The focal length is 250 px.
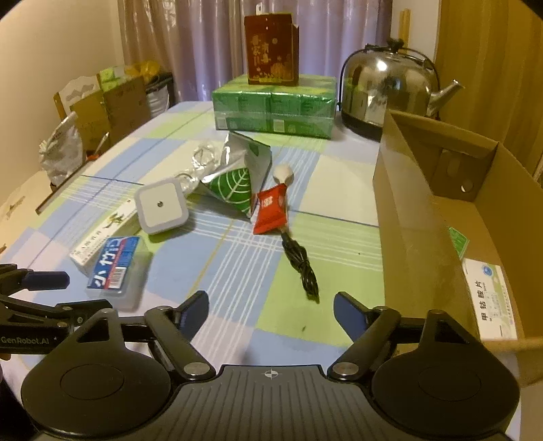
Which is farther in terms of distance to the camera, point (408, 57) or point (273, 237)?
point (408, 57)

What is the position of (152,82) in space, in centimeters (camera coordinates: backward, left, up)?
(-124.8, 72.7, 94.4)

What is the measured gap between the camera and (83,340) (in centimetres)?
6.1

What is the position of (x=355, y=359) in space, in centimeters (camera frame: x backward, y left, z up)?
(-6.1, -2.3, -3.4)

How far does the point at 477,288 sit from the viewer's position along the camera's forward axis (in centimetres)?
20.6

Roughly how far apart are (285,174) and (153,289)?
0.248m

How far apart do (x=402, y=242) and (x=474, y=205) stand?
0.962 ft

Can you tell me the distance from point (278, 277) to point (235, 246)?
6.8cm

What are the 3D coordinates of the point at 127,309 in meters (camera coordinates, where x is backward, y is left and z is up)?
(-0.233, 0.152, -0.078)

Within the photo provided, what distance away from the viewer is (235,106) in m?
0.491

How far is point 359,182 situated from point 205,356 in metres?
0.336

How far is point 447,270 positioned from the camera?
0.117 metres

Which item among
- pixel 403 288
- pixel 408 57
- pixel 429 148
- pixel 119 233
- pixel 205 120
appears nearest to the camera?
pixel 403 288

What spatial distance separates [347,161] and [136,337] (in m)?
0.440

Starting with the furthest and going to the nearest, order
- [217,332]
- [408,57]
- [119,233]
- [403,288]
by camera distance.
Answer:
[408,57] > [119,233] > [217,332] > [403,288]

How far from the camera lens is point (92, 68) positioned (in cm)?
123.2

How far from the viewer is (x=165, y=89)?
1.347 m

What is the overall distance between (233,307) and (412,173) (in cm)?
20.7

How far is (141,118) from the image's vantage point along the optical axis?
122.2cm

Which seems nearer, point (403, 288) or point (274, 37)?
point (403, 288)

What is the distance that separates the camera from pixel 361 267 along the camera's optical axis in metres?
0.272

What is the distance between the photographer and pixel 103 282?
0.218 metres

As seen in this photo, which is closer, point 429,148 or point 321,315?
point 321,315
